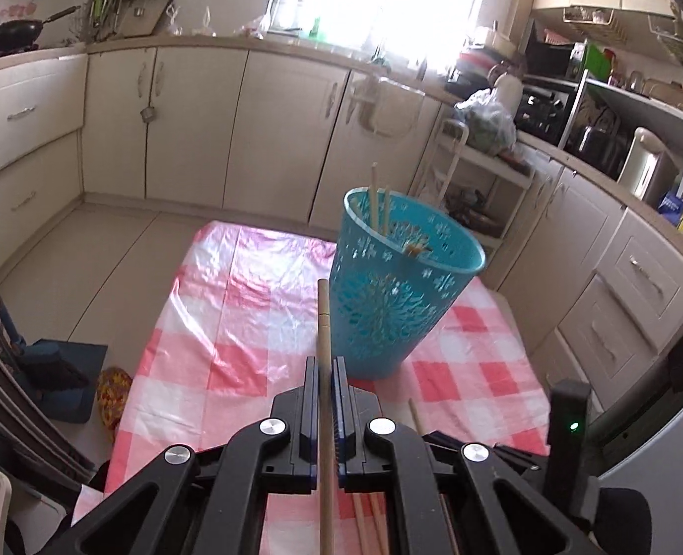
<question>Which object has the greater depth, the wooden chopstick near <323, 323> or the white shelf rack near <475, 180>?</question>
<answer>The white shelf rack.</answer>
<question>Need the closer of the spot at pixel <199, 376> and the spot at pixel <440, 399> to the camera.</question>
<answer>The spot at pixel <199, 376>.</answer>
<question>Need depth of the teal cut-out basket near <396, 309> from the camera.</question>
<answer>23.8 centimetres.</answer>
<question>Is the spot at pixel <142, 75> set back farther from the camera than the spot at pixel <391, 291>? Yes or no?</question>
<answer>Yes.</answer>
<question>Looking at this photo, what's the depth of the spot at pixel <148, 360>?</question>
<answer>23.4 centimetres.</answer>
